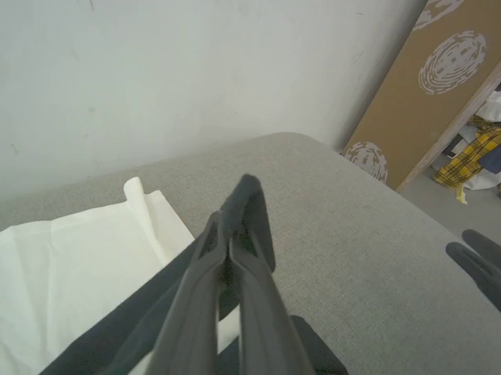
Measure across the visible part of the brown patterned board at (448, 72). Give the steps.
Real size: about 28.2 cm
Endpoints: (407, 39), (483, 100)
Size in the image = sqrt((483 - 407)^2 + (100 - 39)^2) = 97 px
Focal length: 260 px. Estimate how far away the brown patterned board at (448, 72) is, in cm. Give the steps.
Depth = focal length * real size / size in the image = 260 * 28.2 / 97 = 75.6 cm
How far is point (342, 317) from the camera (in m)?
0.260
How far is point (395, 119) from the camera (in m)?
0.853
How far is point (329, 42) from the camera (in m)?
0.663
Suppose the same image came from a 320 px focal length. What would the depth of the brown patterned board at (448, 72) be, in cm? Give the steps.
Depth = focal length * real size / size in the image = 320 * 28.2 / 97 = 93.0 cm
